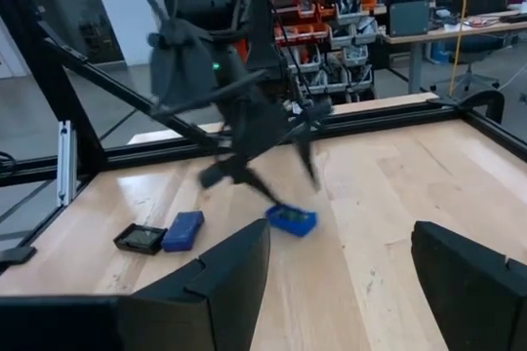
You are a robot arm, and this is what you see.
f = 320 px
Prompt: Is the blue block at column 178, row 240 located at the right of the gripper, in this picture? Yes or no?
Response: No

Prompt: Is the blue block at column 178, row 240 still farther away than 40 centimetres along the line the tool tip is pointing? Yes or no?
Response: No

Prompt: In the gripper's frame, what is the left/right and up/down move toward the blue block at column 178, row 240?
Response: Left 16.9 centimetres, then down 14.7 centimetres

